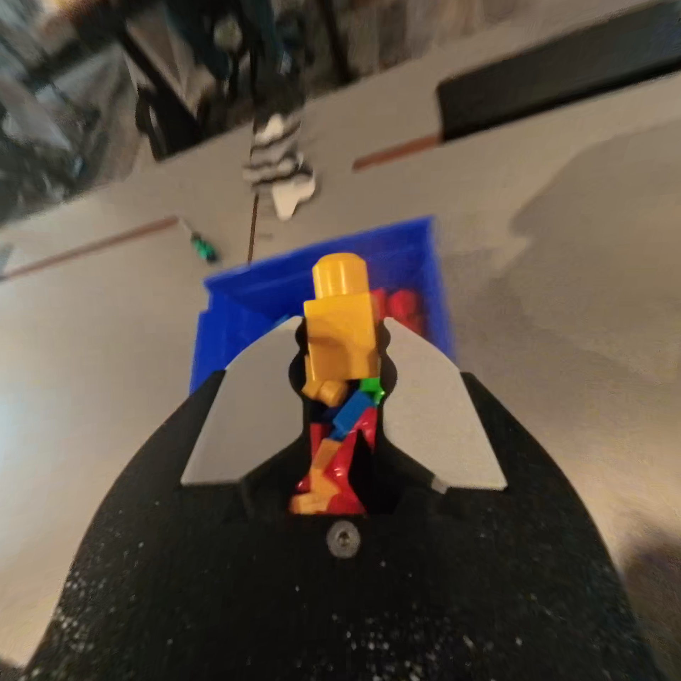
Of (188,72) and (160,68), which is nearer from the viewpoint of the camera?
(160,68)

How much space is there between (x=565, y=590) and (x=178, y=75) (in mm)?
2808

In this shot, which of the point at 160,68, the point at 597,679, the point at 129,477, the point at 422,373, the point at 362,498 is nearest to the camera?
the point at 597,679

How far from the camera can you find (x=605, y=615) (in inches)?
1.76

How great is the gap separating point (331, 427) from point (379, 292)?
143 mm

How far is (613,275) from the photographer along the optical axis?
0.252 metres

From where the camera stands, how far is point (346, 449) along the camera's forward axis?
0.688 ft

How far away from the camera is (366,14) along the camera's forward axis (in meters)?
1.686

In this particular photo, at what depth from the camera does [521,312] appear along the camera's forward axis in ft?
0.882

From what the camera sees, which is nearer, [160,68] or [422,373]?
[422,373]

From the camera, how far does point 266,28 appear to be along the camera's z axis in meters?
1.481

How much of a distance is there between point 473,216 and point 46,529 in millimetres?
657

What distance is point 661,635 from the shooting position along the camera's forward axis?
0.181 m

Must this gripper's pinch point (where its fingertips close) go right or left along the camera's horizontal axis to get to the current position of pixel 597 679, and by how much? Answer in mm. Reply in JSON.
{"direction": "right", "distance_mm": 32}

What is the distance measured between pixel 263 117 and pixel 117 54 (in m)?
4.193

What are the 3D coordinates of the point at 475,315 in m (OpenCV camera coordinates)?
(0.133, -0.025, 0.282)

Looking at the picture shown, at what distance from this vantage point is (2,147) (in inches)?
81.03

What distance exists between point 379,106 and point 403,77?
0.182 feet

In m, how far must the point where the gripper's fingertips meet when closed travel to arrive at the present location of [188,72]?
3.198

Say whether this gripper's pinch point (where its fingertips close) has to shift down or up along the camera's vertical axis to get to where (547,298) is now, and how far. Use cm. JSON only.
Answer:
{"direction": "up", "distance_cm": 3.0}

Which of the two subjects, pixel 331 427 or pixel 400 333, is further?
pixel 331 427

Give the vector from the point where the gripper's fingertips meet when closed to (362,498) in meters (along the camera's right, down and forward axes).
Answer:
(0.013, 0.108, 0.035)

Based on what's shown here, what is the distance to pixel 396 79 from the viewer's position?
1.380 feet

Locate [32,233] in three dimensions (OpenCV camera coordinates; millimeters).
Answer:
(-727, -253, 674)

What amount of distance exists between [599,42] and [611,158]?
6.57 inches

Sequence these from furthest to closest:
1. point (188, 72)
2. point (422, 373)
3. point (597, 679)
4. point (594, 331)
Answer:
point (188, 72)
point (594, 331)
point (422, 373)
point (597, 679)

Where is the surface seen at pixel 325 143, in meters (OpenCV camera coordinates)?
(-0.023, -0.297, 0.430)
